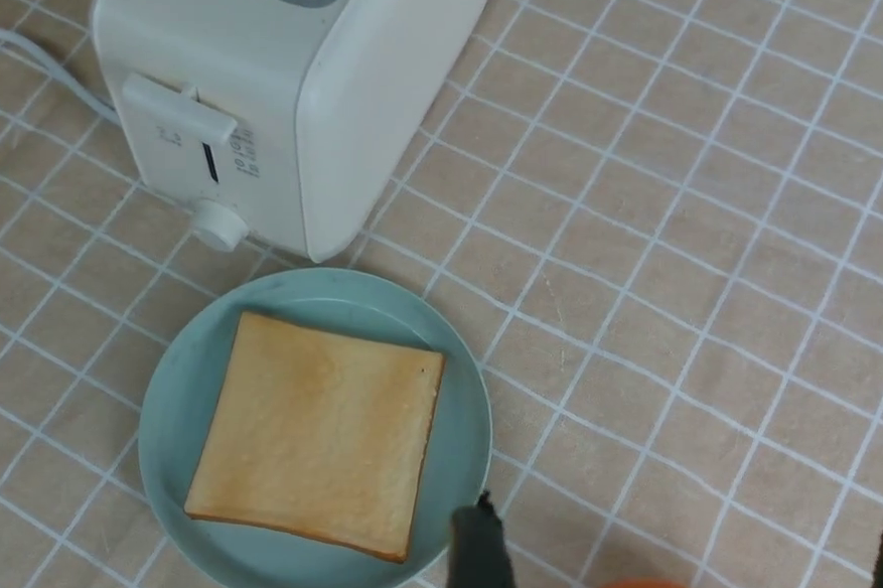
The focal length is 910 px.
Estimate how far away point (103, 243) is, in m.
0.57
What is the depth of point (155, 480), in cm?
49.0
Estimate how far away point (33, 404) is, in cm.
52.8
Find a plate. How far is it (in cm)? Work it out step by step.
Location: (286, 570)
Edges: (220, 584), (405, 290)
Span in pixels = sqrt((405 - 220)^2 + (584 - 290)^2) = 347 px
Physical span: about 19.0 cm
Distance from the camera = focal length * physical span / span in pixels = 910 * 19.0 / 347 = 49.8 cm
